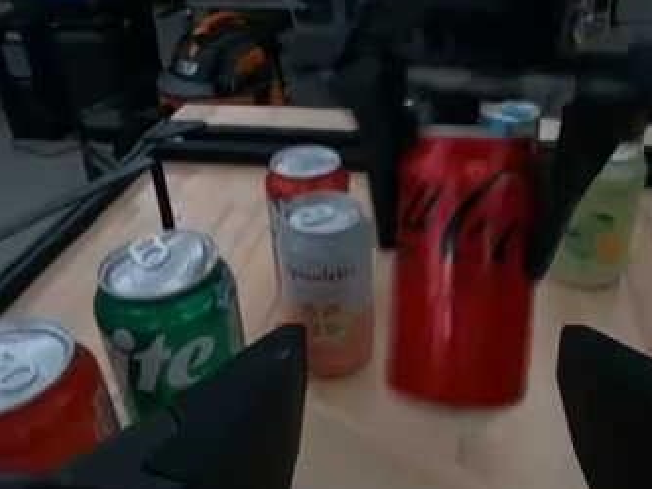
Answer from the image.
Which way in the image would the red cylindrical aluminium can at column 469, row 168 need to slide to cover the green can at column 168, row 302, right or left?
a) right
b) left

b

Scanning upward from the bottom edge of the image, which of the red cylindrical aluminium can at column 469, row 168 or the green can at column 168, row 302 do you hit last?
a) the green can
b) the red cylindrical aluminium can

b

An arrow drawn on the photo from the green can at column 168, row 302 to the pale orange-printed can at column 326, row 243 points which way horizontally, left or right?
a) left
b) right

b

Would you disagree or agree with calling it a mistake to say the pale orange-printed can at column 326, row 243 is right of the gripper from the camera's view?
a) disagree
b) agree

b

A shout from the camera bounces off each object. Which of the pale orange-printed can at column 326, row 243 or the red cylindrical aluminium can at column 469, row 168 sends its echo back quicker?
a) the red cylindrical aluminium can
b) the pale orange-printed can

a

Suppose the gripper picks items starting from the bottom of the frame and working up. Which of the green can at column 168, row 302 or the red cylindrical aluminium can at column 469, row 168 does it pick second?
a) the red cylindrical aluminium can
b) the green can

a

